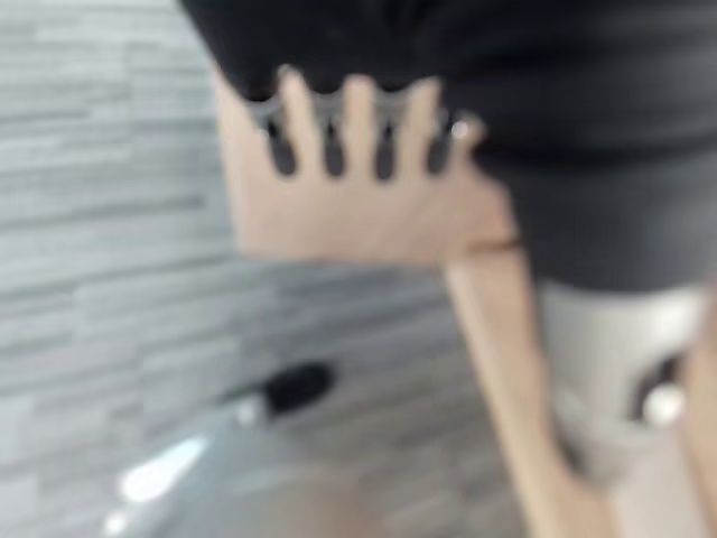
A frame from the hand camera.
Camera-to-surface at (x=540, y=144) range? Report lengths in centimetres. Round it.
about 8cm
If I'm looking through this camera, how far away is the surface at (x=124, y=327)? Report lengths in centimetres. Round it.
about 58cm
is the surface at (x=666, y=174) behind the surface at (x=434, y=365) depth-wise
no
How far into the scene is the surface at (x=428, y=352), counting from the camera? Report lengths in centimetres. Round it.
about 69cm
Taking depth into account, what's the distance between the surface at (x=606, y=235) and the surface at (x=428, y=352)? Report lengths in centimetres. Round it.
about 62cm
